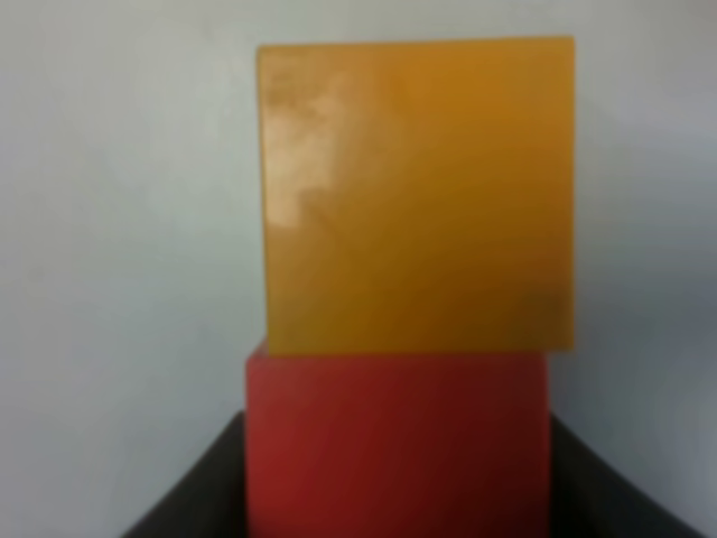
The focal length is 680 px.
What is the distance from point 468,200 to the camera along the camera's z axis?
0.286 feet

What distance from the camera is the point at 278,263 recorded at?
0.090 m

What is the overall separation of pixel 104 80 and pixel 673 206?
10.0 centimetres

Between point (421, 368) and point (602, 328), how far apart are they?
0.049 m

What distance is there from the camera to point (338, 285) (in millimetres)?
88

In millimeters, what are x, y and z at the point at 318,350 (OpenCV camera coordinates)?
(-5, 10, 88)

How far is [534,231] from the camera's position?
0.088m

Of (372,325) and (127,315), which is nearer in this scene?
(372,325)

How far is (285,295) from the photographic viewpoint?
8.9 centimetres

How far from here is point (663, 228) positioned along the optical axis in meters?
0.121

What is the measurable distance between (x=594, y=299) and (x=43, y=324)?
97 mm

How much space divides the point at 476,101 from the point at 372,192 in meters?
0.017

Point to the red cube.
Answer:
(398, 443)

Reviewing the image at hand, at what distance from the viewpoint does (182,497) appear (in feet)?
0.308

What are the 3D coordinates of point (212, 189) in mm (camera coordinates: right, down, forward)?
(-26, -14, 119)

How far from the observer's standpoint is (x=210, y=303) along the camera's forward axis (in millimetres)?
120

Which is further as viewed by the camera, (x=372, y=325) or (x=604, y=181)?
(x=604, y=181)

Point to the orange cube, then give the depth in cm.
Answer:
(415, 196), 8.7 cm
